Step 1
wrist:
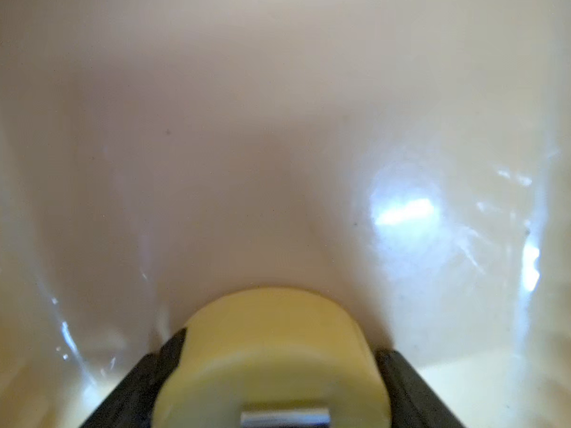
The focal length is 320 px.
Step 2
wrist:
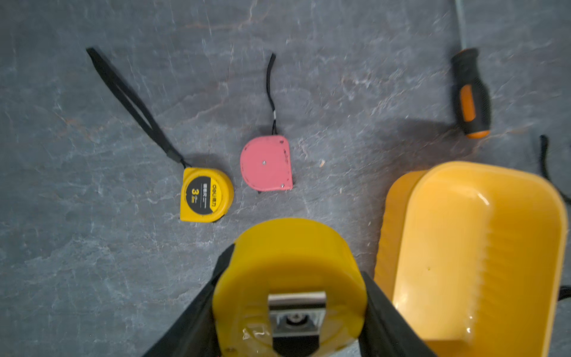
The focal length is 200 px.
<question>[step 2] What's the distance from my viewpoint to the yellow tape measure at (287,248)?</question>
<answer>~3 inches</answer>
